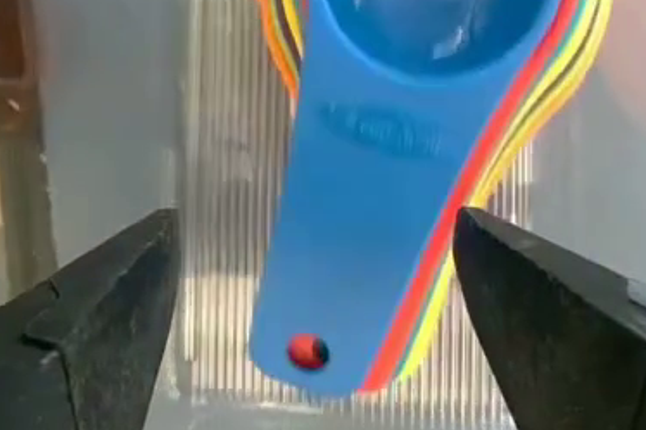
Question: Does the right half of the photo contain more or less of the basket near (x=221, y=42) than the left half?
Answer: less

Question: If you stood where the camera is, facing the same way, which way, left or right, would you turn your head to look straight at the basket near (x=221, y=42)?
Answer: left

